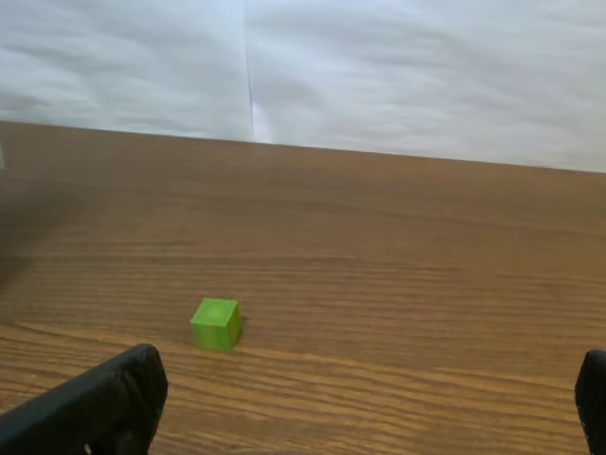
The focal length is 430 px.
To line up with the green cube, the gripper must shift left.
